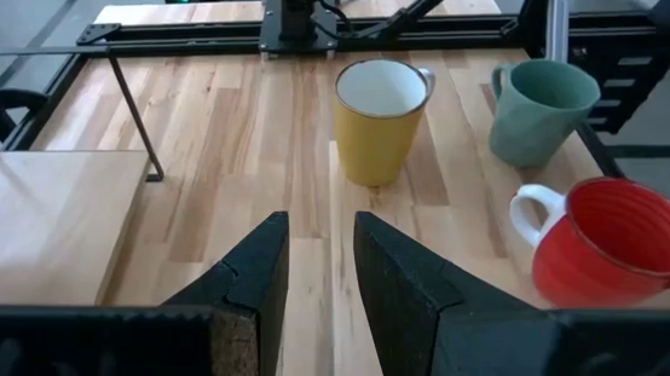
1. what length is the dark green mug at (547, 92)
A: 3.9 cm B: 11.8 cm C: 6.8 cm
B
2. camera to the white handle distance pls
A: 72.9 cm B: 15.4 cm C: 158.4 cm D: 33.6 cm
D
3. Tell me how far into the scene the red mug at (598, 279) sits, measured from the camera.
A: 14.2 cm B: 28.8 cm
B
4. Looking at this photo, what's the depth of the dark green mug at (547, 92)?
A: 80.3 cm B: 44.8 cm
B
